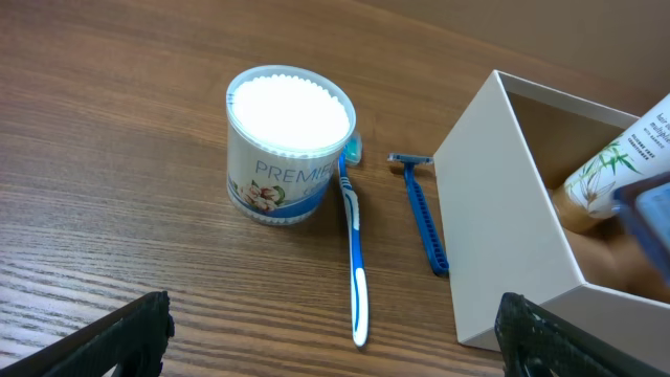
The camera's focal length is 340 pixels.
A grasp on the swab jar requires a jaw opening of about 0.071 m.
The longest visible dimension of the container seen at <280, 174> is 0.108 m.
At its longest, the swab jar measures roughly 0.108 m.
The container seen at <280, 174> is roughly 0.071 m across.
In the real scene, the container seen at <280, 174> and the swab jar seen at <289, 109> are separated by 0.041 m, point to point.
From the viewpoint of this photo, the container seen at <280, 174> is 0.202 m away.
